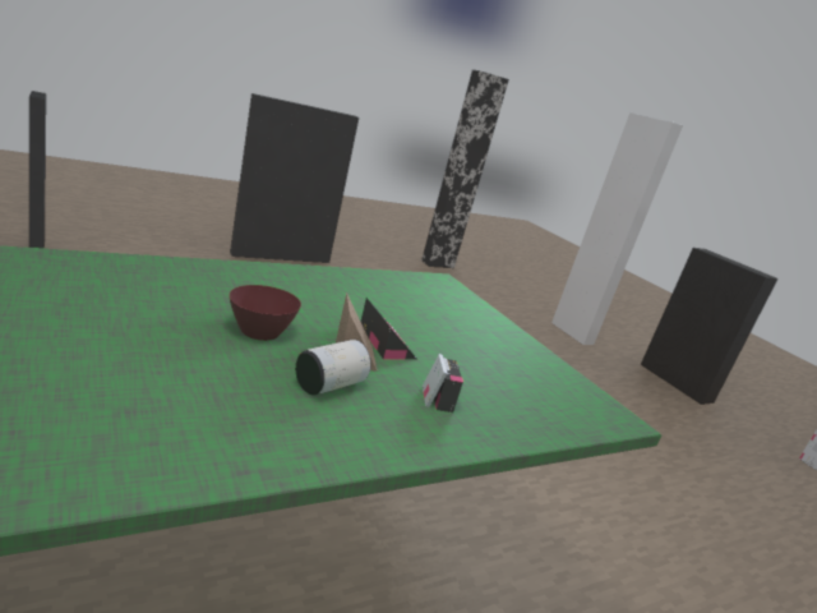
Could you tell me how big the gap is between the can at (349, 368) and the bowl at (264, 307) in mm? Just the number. 109
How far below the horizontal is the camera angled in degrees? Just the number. 21
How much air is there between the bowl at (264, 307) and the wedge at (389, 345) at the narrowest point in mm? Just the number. 153
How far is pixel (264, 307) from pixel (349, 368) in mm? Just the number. 285
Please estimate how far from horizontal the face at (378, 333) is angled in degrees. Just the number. 90
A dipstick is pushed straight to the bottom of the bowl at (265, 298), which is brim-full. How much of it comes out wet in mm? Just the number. 65
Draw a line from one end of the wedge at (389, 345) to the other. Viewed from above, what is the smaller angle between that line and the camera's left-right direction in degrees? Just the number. 66
